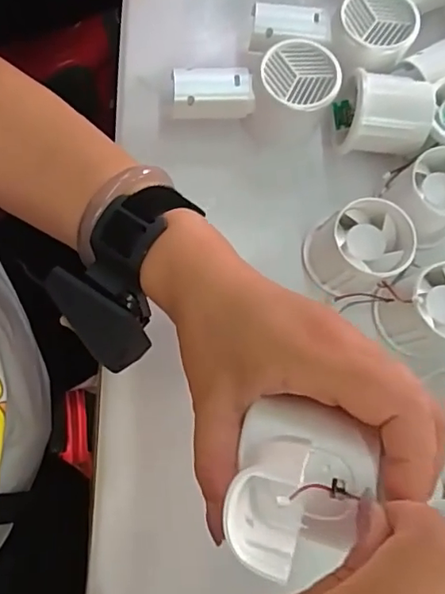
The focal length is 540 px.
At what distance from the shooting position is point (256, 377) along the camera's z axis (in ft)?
0.78

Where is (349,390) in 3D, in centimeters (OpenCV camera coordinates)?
(4.5, 3.4, 22.4)

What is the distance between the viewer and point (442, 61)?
1.352 ft

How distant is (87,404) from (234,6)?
0.74 m

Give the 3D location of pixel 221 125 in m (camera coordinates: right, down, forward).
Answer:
(-0.004, -0.130, 0.405)

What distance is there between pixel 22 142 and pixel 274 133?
194 mm

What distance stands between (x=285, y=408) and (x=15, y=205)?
20.9 centimetres

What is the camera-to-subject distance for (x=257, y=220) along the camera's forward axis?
0.42m

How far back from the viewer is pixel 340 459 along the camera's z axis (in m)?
0.23

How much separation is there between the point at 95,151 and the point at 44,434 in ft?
0.84

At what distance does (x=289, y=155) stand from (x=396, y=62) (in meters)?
0.09

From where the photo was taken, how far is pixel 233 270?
0.26 metres

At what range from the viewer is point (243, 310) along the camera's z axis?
0.810 feet

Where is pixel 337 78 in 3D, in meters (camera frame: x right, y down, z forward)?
(0.073, -0.148, 0.375)

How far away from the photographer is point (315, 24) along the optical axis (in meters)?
0.40

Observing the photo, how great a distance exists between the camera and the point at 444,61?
1.353 ft

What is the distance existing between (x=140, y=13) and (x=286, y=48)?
132mm

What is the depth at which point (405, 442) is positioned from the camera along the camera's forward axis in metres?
0.21
